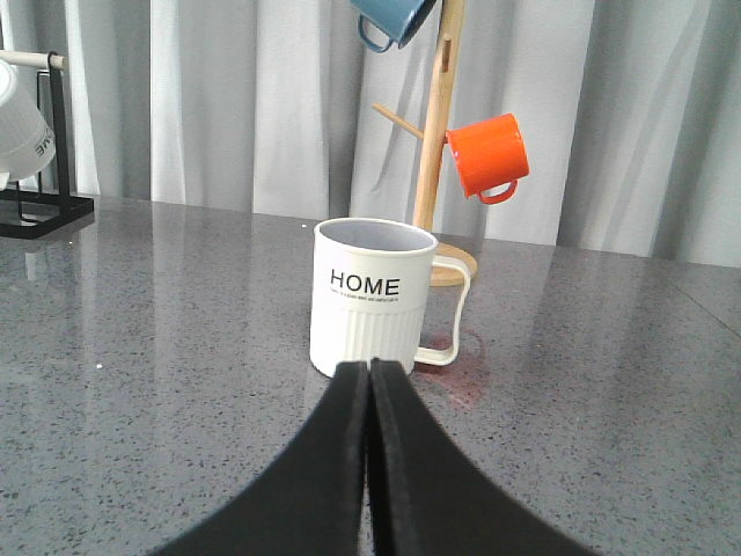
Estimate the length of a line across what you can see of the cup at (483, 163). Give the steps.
Actual size ~ 6.7 cm
Edge pixels: (459, 171), (524, 150)
Size in the image = sqrt((524 - 459)**2 + (171 - 150)**2) = 68 px
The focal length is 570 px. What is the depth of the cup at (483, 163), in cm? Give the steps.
Depth = focal length * actual size / size in the image = 570 * 6.7 / 68 = 56.2 cm
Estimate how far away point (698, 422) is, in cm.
38.4
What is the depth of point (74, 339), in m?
0.404
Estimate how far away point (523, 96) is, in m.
0.700
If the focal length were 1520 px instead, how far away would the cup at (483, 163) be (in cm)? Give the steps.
Depth = focal length * actual size / size in the image = 1520 * 6.7 / 68 = 149.8 cm
